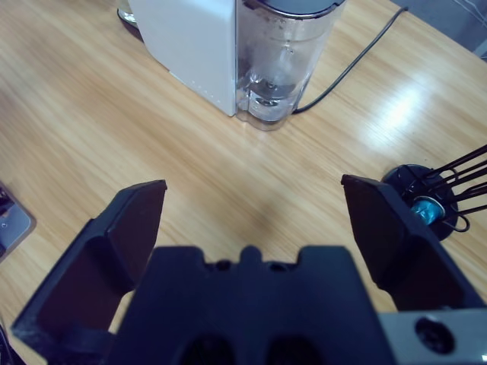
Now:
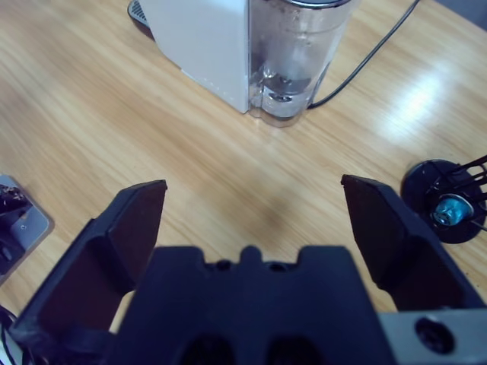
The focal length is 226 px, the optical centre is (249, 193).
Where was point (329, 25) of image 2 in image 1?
[312, 35]
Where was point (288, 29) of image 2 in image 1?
[273, 37]
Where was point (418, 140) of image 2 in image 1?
[396, 146]
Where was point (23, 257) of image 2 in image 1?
[4, 256]
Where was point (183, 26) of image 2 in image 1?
[172, 29]
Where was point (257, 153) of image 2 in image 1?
[243, 156]
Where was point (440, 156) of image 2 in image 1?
[415, 161]
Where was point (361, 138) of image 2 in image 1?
[342, 143]
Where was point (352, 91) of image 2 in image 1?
[334, 98]
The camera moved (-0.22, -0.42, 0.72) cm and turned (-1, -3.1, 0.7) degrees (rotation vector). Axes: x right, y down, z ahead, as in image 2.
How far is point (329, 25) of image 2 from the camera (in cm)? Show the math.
Same point in image 1: (312, 35)
Lens distortion: small
Without the rotation = (312, 35) rotated by (1, 3.1, -0.7) degrees = (324, 25)
Parallax in x = 324 - 329 = -5 px, too small to triangulate
Depth by eye ~ 18.1 cm
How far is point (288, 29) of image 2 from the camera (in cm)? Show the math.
Same point in image 1: (273, 37)
Lens distortion: small
Without the rotation = (273, 37) rotated by (1, 3.1, -0.7) degrees = (284, 30)
Parallax in x = 284 - 288 = -4 px, too small to triangulate
Depth by eye ~ 18.1 cm
